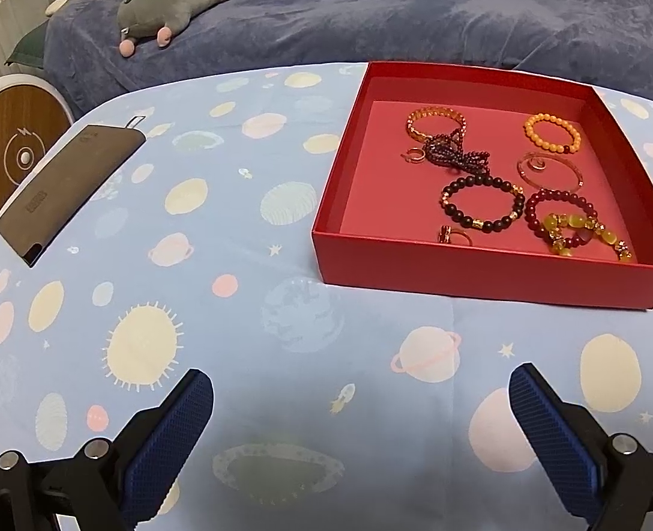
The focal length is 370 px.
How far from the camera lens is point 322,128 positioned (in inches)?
13.88

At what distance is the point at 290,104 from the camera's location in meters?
0.391

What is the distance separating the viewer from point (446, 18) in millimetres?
693

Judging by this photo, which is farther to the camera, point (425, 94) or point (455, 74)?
point (425, 94)

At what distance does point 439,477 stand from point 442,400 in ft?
0.143

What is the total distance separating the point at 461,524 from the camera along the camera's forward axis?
0.144 m

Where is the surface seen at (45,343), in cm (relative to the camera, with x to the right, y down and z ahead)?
(-24.4, 6.7, 24.6)

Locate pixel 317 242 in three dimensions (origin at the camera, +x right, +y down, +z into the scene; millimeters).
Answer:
(-5, -13, 206)

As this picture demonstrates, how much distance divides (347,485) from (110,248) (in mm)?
277

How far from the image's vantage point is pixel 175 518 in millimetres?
166

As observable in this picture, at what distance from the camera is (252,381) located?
21.2 centimetres

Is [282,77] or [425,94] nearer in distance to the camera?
[425,94]

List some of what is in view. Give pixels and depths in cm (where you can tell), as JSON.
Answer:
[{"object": "small ring", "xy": [455, 236]}, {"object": "orange bead bracelet", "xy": [551, 133]}, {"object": "shallow red box", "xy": [496, 277], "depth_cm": 19.5}, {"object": "dark bead bracelet", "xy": [482, 203]}, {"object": "round wooden disc", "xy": [12, 154]}, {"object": "brown flat case", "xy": [66, 187], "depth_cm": 34.7}]

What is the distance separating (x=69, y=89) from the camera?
900 millimetres

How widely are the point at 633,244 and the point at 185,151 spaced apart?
0.436m

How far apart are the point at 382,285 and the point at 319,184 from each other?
4.60 inches

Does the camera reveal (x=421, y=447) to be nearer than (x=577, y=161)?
Yes

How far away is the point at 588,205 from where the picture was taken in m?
0.240
